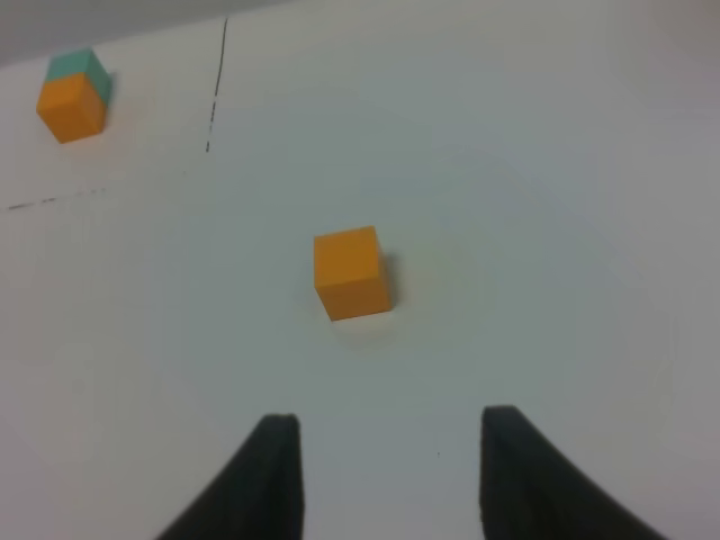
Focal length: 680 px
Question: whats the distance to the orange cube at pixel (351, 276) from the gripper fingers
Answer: 290 mm

